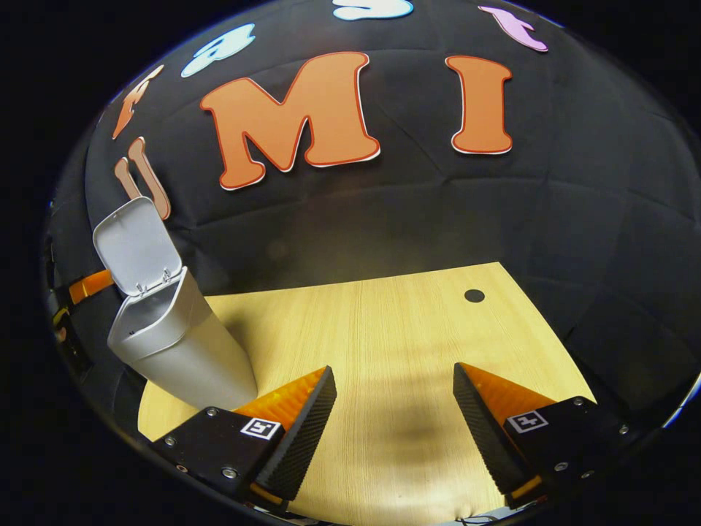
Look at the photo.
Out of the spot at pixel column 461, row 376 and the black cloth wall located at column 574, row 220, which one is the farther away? the black cloth wall located at column 574, row 220
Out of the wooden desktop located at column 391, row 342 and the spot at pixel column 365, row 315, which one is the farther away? the spot at pixel column 365, row 315
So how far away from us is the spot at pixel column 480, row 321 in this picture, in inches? 18.6 inches
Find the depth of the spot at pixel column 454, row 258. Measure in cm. 64.3 centimeters
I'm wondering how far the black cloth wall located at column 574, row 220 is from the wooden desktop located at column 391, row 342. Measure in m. 0.711 meters
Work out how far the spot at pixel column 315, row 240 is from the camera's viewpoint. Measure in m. 0.598 meters
